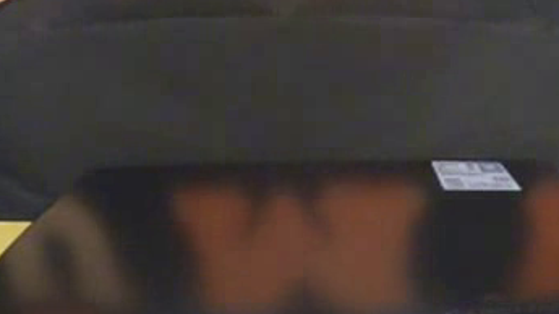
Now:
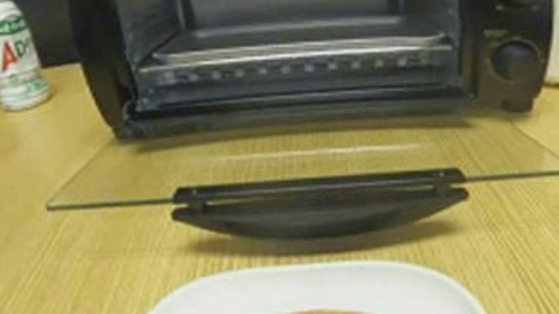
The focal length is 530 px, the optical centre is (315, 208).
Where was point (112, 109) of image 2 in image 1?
out of view
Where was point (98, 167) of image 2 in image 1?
out of view
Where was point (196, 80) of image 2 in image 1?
out of view
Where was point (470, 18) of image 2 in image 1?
out of view
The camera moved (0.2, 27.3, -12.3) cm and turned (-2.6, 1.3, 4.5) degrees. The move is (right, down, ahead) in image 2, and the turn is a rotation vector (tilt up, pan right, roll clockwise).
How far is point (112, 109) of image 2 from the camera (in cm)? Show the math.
Match in image 1: out of view, so can't triangulate
Depth by eye ≈ 38.9 cm
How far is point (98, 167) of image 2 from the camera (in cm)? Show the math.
Match in image 1: out of view, so can't triangulate
Depth by eye ≈ 38.4 cm
